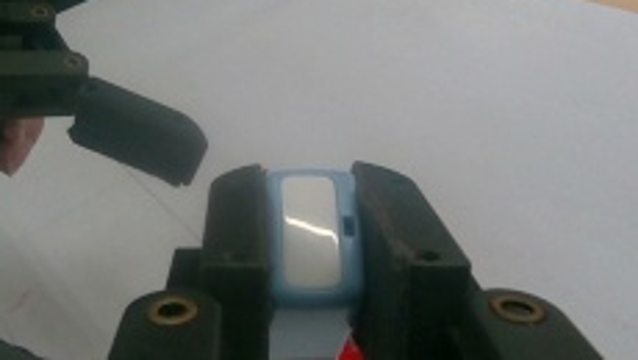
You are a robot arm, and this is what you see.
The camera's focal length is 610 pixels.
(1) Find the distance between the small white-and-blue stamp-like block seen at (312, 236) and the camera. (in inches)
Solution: 3.6 in
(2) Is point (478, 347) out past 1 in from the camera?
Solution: Yes
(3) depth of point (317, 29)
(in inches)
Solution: 16.6 in
